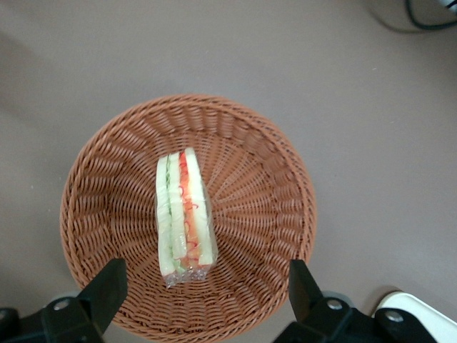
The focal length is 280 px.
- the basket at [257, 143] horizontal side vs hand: right
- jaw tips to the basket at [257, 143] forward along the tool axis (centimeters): 19.0
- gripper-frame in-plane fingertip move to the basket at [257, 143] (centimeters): right 4.6; up 6.1
